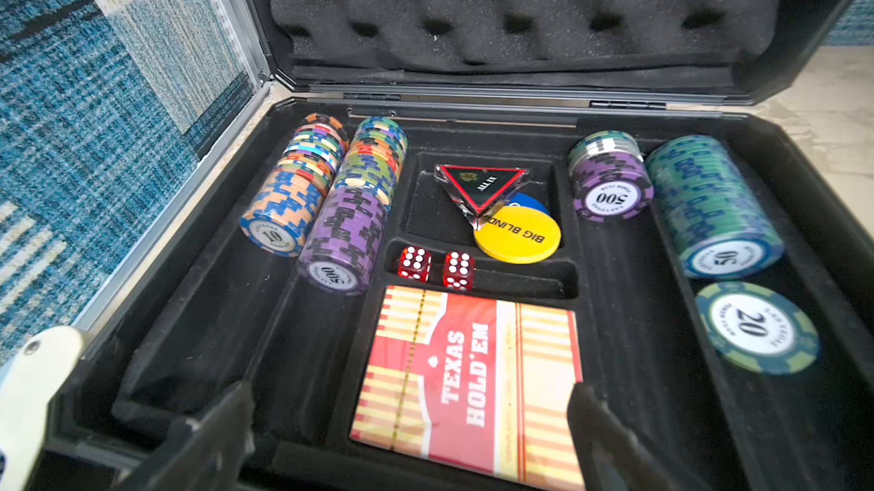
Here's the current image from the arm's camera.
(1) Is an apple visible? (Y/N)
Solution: N.
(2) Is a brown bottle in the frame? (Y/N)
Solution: N.
(3) In this image, how far are the gripper's fingertips from the yellow BIG BLIND button in inches? No need to be exact. Number only.
Solution: 4
